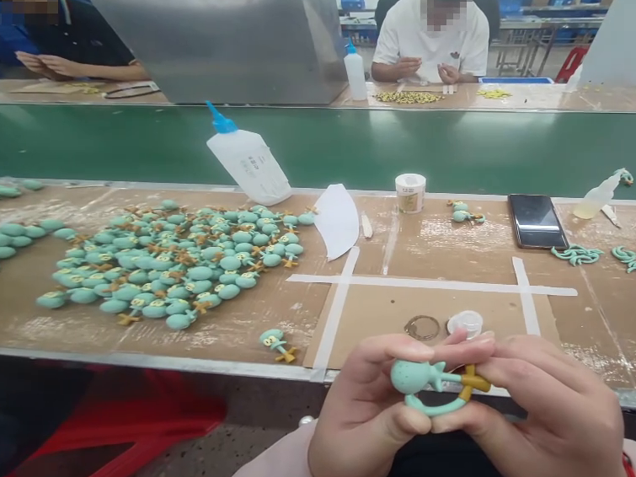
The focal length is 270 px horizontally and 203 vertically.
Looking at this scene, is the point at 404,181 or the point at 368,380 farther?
the point at 404,181

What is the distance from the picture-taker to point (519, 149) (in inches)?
62.18

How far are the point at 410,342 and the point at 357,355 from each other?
1.29 inches

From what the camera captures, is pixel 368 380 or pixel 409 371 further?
pixel 368 380

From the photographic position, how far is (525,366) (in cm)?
10.5

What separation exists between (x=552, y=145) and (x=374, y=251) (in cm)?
215.3

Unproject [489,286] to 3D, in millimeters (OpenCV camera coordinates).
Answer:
(220, 84, 301)

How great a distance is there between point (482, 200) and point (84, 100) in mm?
1598

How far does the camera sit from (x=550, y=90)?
0.840 metres

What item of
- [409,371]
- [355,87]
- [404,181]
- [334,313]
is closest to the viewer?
[409,371]

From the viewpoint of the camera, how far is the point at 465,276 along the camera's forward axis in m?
0.330

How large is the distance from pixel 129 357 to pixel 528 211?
0.622 meters

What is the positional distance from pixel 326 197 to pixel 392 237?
0.193 metres

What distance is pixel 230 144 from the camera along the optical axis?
1.578 ft

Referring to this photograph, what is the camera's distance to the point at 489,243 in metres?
0.365

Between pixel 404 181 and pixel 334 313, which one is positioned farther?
pixel 404 181

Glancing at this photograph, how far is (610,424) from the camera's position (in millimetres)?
77

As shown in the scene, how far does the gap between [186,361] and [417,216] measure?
410 mm

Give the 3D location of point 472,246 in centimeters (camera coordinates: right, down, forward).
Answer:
(23.6, 1.4, 36.9)

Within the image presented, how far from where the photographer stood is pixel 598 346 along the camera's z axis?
0.696 ft

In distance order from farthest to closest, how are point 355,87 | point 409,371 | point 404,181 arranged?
point 355,87, point 404,181, point 409,371

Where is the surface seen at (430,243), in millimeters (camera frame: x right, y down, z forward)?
(176, 9, 398)

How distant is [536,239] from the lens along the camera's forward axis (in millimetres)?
336
